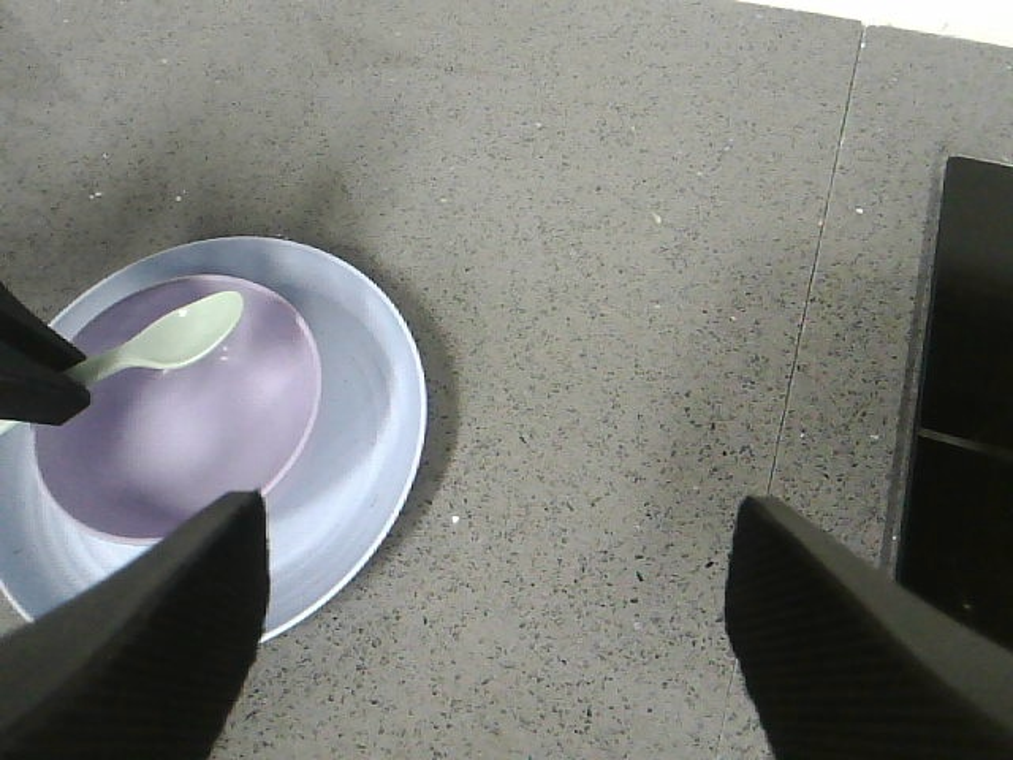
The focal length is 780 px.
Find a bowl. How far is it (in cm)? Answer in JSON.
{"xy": [163, 442], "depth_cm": 40.5}
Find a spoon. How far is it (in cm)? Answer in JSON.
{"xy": [192, 331], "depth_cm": 35.6}
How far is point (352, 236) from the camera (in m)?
0.477
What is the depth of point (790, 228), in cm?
45.7
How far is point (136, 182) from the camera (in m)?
0.512
